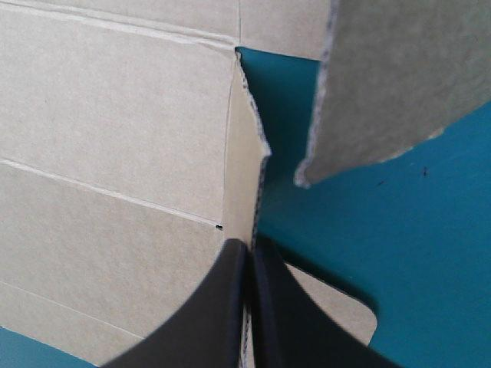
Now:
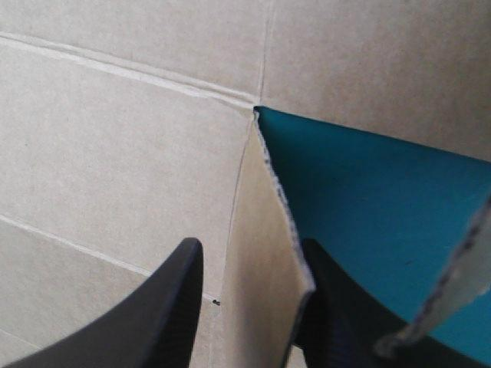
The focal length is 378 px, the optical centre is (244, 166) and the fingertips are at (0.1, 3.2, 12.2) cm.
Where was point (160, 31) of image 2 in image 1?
out of view
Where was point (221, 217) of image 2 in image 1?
[216, 150]
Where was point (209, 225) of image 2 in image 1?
[207, 158]
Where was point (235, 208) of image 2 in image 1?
[228, 141]
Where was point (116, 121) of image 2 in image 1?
[120, 72]
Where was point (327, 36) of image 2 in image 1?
out of view
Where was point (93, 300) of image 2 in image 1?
[112, 244]
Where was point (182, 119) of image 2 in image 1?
[175, 65]
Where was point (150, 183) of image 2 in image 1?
[154, 126]
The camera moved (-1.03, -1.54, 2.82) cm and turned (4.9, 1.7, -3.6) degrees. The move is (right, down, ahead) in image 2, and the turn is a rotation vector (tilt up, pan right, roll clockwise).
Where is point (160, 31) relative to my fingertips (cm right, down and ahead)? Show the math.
In image 1: out of view, so can't triangulate
Estimated depth ≈ 14.0 cm
Right of the camera = (x - centre x) · depth / focal length = (160 - 244) · 14.0 / 378 = -3.1 cm
Down from the camera = (y - centre y) · depth / focal length = (31 - 166) · 14.0 / 378 = -5.0 cm
Offset = (right, down, depth) - fingertips = (-3.1, -5.0, 14.0) - (0.1, 3.2, 12.2) = (-3.2, -8.2, 1.8) cm
Between the fingers? no
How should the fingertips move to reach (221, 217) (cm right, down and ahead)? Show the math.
In image 1: (216, 150)
Lens distortion: small
Corrected for the turn = (216, 150) rotated by (-4.9, -1.7, 3.6) degrees = (205, 180)
Parallax in y = 180 - 217 = -37 px
Pixels from centre = 180 - 166 = 14 px
Depth = (focal length · move down - pixels from centre · move ahead) / parallax = (378 · (-1.54) - 14 · 2.82) / (-37) = (-582.12 - 39.48) / (-37) = -621.6 / (-37) = 16.8 cm
Right of the camera = (x - centre x) · depth / focal length = (221 - 244) · 16.8 / 378 = -1.0 cm
Down from the camera = (y - centre y) · depth / focal length = (217 - 166) · 16.8 / 378 = 2.3 cm
Offset = (right, down, depth) - fingertips = (-1.0, 2.3, 16.8) - (0.1, 3.2, 12.2) = (-1.1, -0.9, 4.6) cm
Between the fingers? no
